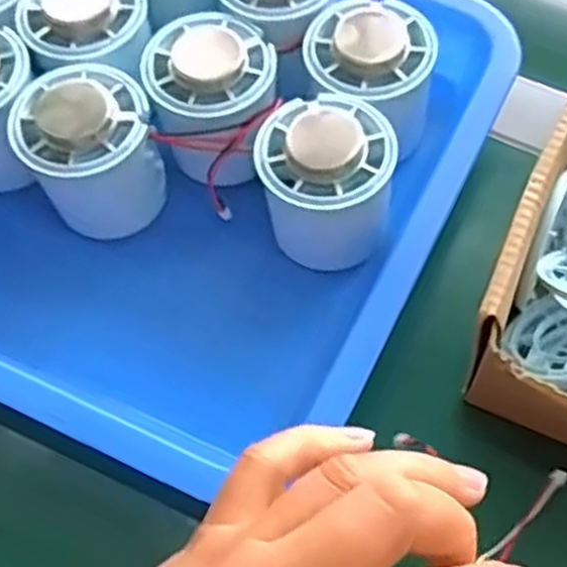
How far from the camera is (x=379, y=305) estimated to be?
0.308m

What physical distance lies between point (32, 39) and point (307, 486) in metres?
0.242

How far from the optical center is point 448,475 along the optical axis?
23.0 cm

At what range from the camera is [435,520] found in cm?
20.3

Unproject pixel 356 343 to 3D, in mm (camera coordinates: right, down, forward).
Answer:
(28, 23, 301)

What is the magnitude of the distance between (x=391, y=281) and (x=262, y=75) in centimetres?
10.3

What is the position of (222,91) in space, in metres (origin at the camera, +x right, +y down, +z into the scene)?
(-0.024, -0.078, 0.335)

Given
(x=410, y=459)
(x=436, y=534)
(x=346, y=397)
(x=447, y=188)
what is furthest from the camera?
(x=447, y=188)

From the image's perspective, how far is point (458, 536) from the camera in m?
0.211

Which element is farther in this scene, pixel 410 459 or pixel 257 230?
pixel 257 230

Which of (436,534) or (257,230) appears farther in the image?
(257,230)

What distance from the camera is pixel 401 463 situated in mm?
221

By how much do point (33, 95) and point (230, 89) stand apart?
0.079 meters

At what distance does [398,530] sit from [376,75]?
20.2 cm

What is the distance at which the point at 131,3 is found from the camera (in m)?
0.362

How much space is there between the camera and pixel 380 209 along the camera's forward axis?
346 millimetres

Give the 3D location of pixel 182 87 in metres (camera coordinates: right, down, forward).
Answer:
(-0.041, -0.079, 0.338)

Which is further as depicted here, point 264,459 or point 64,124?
point 64,124

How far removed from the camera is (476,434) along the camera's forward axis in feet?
1.046

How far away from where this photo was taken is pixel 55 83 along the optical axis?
13.27 inches

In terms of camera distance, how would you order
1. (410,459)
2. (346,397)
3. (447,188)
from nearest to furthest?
(410,459) < (346,397) < (447,188)

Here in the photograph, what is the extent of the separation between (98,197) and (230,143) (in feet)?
0.221

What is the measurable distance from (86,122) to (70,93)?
15mm
